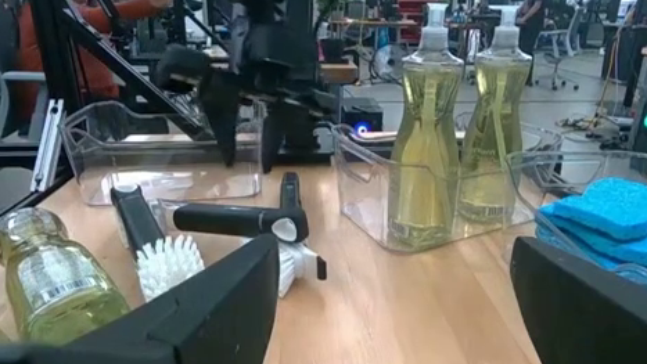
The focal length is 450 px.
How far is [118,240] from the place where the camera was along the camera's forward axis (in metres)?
0.532

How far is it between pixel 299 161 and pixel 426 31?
380mm

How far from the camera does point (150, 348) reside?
0.058 meters

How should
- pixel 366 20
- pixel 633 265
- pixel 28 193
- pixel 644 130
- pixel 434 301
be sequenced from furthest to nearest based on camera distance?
1. pixel 366 20
2. pixel 644 130
3. pixel 28 193
4. pixel 434 301
5. pixel 633 265

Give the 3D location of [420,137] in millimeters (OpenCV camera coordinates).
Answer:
(104, -47, 476)

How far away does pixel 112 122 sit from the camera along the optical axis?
0.715 metres

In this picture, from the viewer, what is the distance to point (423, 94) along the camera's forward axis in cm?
46.2

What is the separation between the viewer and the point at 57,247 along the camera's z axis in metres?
0.367

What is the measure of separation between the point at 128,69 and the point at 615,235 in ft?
2.325

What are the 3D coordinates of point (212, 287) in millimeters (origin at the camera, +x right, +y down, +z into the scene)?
(-19, 18, 77)

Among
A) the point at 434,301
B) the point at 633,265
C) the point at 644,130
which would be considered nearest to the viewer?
the point at 633,265

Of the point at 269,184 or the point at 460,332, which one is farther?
the point at 269,184

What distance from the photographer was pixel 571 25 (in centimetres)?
415.8

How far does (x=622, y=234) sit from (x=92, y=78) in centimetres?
77.6

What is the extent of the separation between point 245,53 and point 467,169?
0.284 metres

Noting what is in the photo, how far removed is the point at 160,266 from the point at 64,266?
6.7 centimetres

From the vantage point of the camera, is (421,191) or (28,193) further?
(28,193)

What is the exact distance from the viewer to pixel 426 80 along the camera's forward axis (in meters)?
0.455

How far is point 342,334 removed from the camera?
0.375m

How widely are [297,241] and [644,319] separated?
38.0 cm

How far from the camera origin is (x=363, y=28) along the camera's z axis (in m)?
3.996

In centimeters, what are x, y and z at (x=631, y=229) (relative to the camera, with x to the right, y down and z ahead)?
(25.3, 3.9, 35.0)

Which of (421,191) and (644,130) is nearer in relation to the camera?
(421,191)
